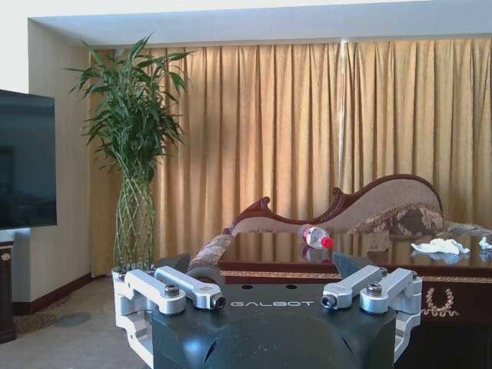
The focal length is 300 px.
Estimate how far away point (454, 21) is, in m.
2.338
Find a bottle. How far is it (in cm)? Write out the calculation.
Location: (317, 237)
Endpoints: (314, 247), (317, 227)
Size in pixels = sqrt((317 - 314)**2 + (247 - 227)**2) = 20 px
True size ~ 6.7 cm
Distance = focal length * true size / size in pixels = 300 * 6.7 / 20 = 100.5 cm
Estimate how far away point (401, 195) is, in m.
2.274
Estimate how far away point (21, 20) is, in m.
2.266
